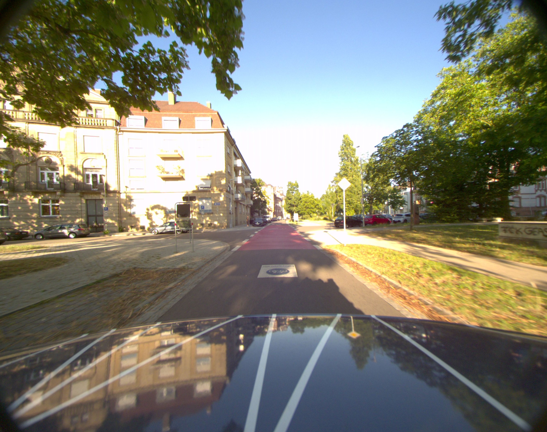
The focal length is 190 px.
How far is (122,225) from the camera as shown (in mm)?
25860

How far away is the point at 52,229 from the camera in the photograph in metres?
20.0

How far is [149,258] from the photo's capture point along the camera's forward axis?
803 cm

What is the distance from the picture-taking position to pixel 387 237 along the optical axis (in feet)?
36.4

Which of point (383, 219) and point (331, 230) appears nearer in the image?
point (331, 230)

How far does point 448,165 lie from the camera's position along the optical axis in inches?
434

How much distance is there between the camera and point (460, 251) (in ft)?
22.1

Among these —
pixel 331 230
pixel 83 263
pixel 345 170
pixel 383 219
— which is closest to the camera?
pixel 83 263

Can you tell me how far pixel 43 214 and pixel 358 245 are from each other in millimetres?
35871

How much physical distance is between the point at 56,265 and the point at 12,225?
1119 inches

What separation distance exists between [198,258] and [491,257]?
9.88 m

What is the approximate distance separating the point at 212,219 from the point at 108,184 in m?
13.9

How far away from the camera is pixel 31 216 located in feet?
76.4

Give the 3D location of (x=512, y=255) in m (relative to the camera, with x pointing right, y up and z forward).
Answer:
(7.07, -1.12, 5.70)

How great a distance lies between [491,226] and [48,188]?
4445 centimetres

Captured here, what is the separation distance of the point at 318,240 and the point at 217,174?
19817 mm

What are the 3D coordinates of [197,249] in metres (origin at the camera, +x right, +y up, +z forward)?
(-4.01, -1.63, 10.04)

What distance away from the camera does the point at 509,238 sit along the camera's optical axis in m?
6.84

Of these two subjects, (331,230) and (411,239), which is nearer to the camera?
(411,239)

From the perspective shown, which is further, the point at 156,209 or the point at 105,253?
the point at 156,209

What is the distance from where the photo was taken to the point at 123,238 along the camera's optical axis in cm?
1868

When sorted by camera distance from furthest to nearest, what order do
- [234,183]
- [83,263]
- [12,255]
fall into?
[234,183]
[12,255]
[83,263]

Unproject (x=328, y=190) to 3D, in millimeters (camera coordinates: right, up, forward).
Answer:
(11757, 6036, 41592)
